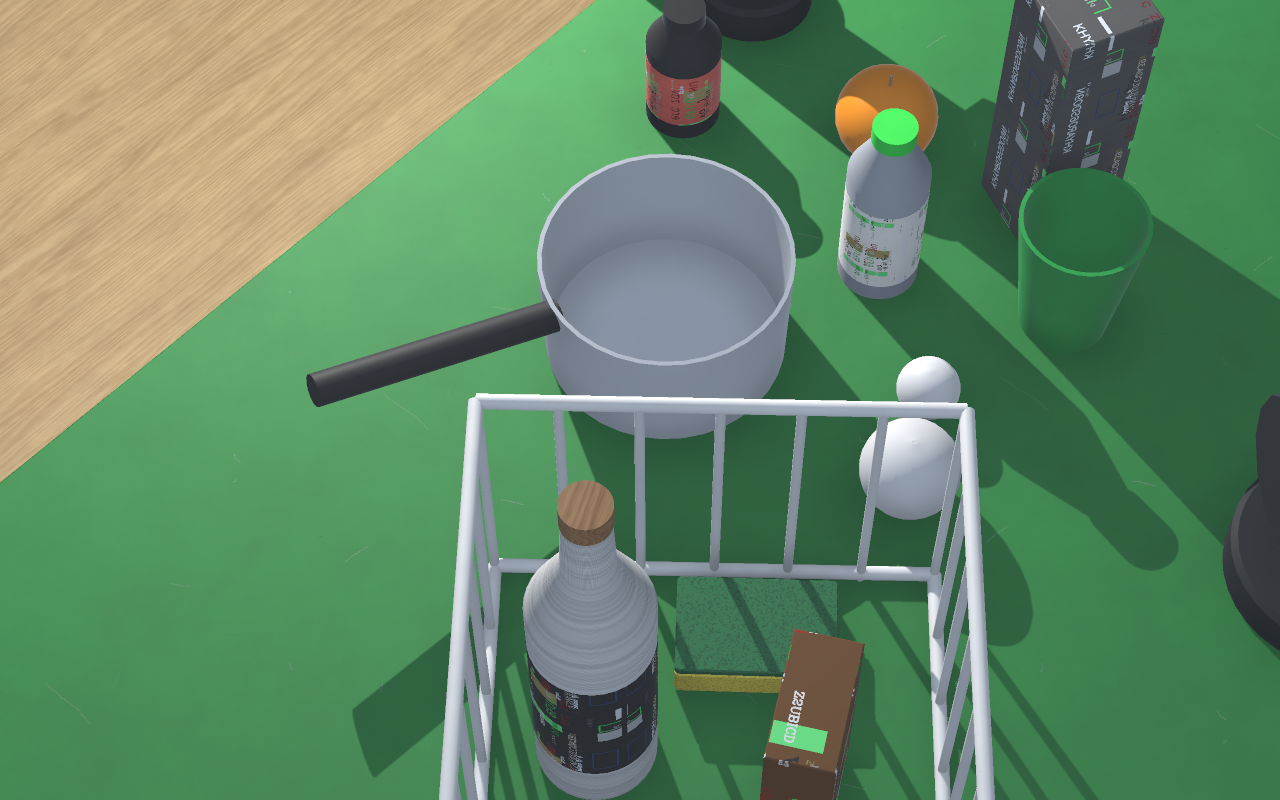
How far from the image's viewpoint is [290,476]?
167.3 centimetres

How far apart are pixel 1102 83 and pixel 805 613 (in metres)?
0.39

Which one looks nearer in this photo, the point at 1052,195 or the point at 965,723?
the point at 965,723

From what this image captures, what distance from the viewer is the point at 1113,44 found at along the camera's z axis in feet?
5.21

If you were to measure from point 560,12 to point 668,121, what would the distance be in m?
1.19

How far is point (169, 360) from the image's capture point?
5.649ft

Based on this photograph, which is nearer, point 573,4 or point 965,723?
point 965,723

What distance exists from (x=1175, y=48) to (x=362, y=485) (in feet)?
2.26

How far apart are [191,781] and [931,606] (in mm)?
479

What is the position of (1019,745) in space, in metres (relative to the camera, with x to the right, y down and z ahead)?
(0.237, 0.215, 1.567)

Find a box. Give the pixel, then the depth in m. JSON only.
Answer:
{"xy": [1068, 93], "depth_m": 1.611}

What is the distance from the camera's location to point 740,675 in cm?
156.5

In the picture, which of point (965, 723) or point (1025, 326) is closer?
point (965, 723)

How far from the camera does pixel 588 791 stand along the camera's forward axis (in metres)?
1.54

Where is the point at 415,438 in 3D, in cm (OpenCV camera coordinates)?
(-15.1, 2.6, 168.8)

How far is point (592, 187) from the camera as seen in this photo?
169.4 cm

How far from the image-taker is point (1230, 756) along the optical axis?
1.56m

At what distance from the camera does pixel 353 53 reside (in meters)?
2.93

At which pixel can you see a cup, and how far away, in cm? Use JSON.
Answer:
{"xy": [1079, 239], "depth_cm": 171.5}
